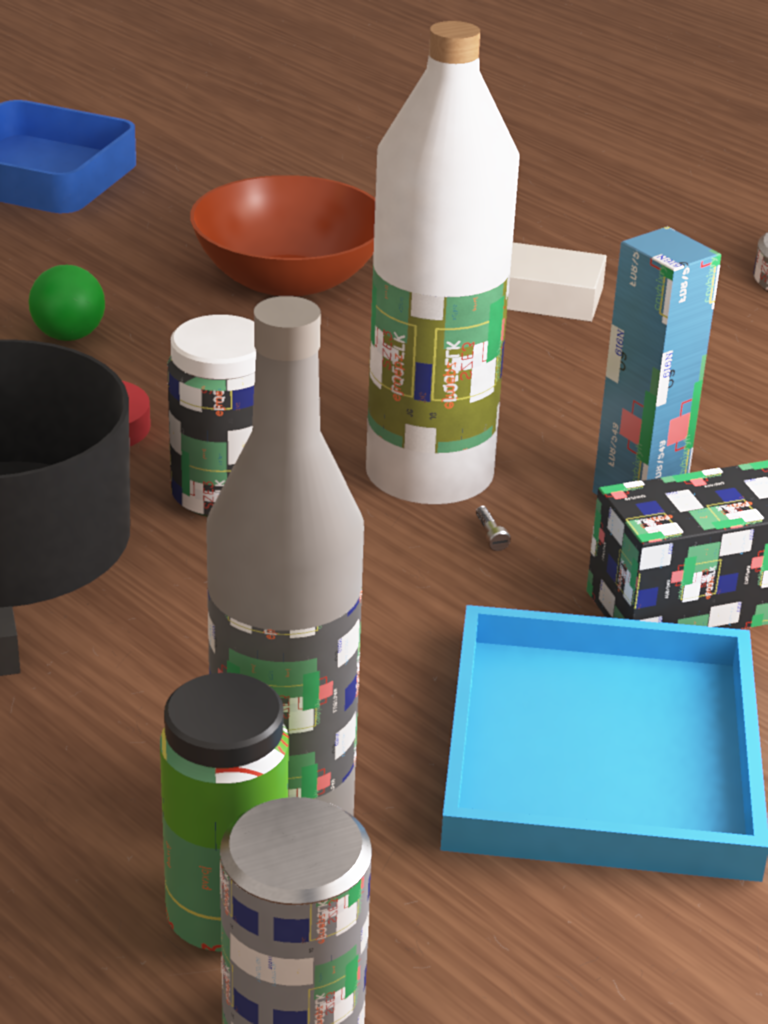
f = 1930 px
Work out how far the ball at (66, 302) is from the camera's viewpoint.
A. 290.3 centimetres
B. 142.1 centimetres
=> B
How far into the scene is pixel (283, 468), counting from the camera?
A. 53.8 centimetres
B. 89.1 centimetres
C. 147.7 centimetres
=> B
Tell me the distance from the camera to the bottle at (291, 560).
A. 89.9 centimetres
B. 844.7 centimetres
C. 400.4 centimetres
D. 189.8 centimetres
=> A
